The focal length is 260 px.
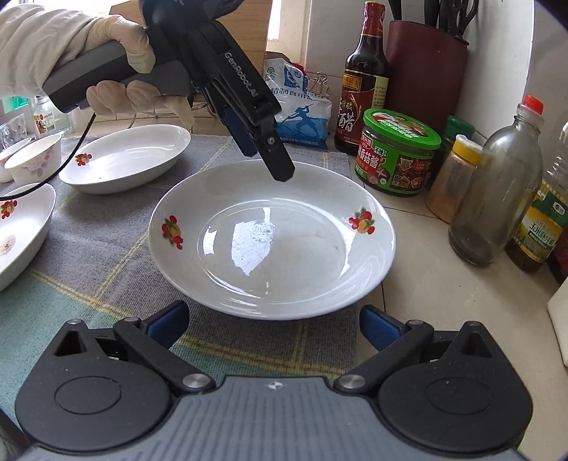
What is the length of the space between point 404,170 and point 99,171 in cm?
38.3

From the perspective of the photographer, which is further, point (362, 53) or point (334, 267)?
point (362, 53)

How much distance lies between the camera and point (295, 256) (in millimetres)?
182

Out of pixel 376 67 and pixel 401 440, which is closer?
pixel 401 440

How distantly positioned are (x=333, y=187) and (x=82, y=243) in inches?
9.04

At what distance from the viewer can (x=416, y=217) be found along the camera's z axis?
26.2 cm

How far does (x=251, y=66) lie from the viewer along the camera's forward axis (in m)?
0.126

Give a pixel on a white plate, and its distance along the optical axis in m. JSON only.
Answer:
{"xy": [270, 241], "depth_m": 0.191}

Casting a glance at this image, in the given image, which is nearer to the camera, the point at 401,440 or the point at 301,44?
the point at 401,440

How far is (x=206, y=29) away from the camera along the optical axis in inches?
4.44

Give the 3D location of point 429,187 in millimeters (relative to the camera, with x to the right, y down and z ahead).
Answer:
(206, -75, 304)

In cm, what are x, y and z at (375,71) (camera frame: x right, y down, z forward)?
(13.5, -23.3, 28.5)

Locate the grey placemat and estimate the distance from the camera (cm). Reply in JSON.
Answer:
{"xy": [106, 256], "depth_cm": 18.7}

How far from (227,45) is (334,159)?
0.253m

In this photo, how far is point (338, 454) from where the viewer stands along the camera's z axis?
0.112ft

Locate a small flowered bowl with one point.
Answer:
(35,159)

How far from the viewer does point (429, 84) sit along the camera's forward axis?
278 mm

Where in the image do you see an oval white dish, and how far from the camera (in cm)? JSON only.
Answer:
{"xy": [128, 159], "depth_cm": 31.0}

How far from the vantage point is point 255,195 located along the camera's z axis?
224 millimetres

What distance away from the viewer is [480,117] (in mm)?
237

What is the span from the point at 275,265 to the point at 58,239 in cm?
21.6
